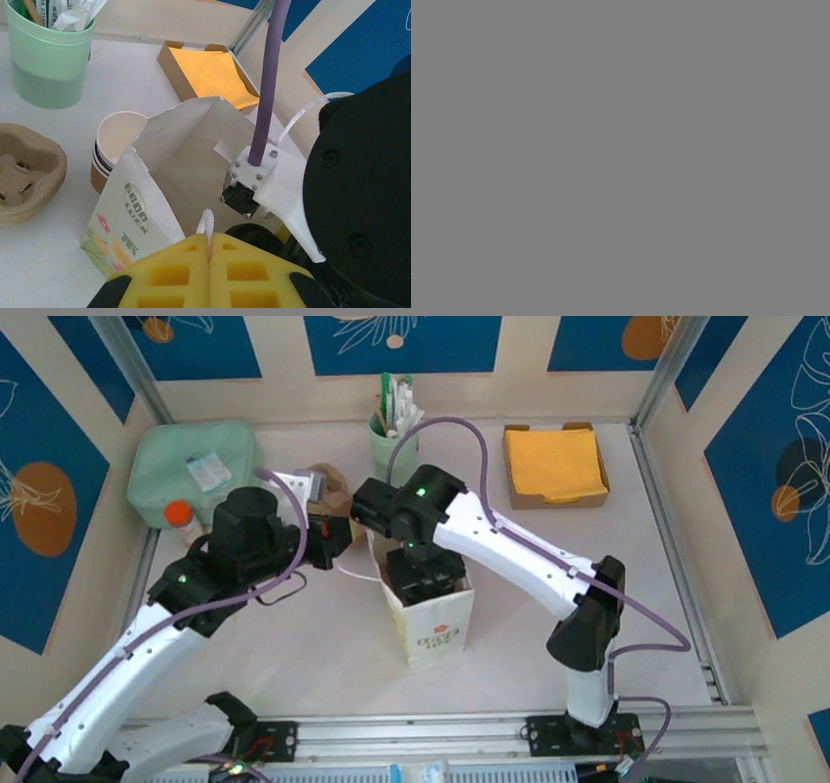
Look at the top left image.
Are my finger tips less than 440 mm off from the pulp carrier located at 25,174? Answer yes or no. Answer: yes
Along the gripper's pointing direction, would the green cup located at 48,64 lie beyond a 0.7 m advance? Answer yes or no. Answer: no
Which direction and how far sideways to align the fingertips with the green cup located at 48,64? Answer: Approximately 22.7 cm left.
